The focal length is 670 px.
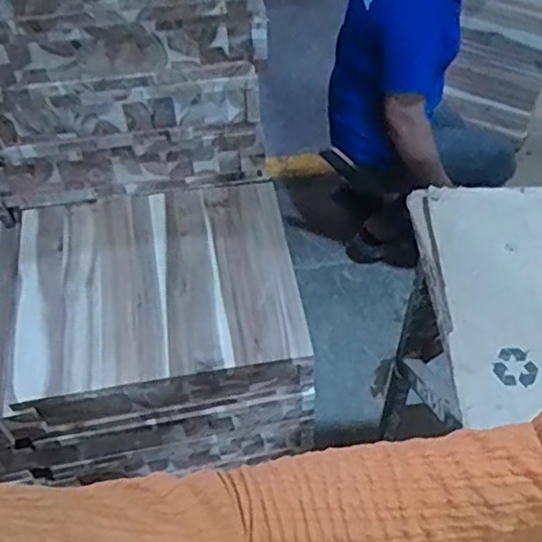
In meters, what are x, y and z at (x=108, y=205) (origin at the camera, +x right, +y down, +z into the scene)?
(-0.248, -0.100, 1.087)

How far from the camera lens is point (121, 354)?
90.9 centimetres

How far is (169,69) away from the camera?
950mm

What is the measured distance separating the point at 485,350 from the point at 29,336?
0.608m

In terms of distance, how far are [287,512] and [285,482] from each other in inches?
0.62

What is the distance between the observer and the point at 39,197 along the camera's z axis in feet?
3.467

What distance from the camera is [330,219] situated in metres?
1.850

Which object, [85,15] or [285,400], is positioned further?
[285,400]

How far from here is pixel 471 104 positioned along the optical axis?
1839 mm

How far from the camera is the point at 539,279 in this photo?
743 millimetres

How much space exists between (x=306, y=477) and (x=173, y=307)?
0.647m

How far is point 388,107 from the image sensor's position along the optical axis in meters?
1.475

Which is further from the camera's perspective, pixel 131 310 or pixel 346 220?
pixel 346 220

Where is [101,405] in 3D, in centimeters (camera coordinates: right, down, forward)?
(-22.1, 18.1, 91.4)

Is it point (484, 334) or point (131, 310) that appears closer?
point (484, 334)

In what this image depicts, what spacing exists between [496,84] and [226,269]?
1.151 metres

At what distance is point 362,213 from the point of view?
178.9 cm

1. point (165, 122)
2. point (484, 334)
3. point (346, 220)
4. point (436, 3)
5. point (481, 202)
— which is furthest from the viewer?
point (346, 220)

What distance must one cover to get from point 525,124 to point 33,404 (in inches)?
61.40

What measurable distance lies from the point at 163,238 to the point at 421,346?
433 mm

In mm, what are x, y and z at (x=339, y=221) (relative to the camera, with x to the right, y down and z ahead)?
(196, -133, 1839)

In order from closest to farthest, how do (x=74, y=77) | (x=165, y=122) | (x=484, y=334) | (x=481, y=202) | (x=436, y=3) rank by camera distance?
1. (x=484, y=334)
2. (x=481, y=202)
3. (x=74, y=77)
4. (x=165, y=122)
5. (x=436, y=3)

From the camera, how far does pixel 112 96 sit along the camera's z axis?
960mm
